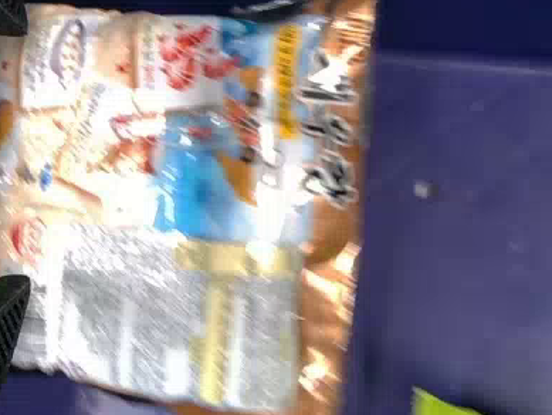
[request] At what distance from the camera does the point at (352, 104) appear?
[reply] 186 mm
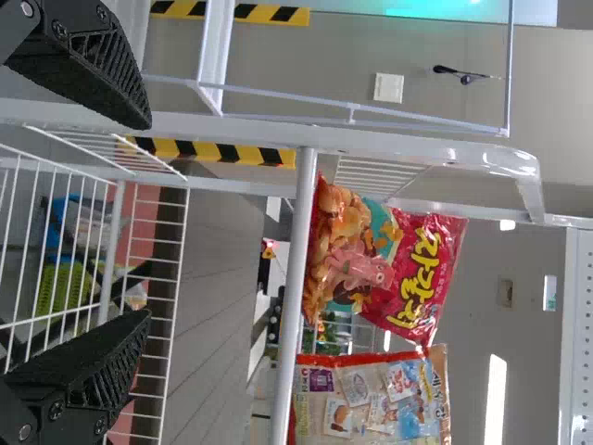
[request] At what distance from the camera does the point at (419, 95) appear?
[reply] 1508 mm
